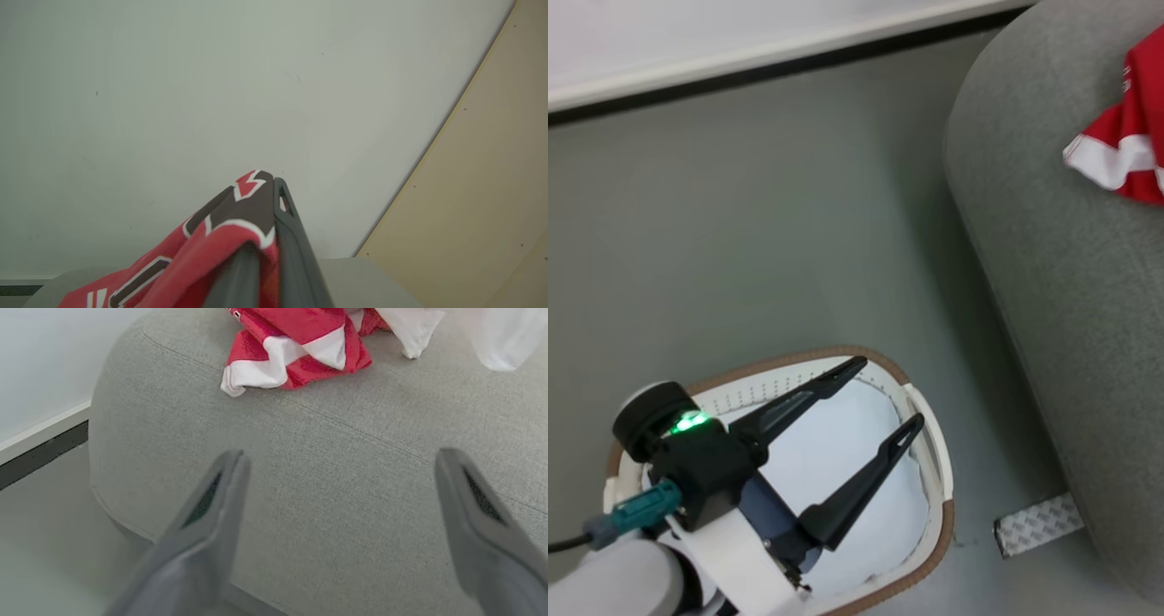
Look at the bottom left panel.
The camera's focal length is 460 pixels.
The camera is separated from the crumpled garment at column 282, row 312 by 394 mm.
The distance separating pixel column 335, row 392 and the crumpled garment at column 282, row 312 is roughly 85 mm.
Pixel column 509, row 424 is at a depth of 397 mm.
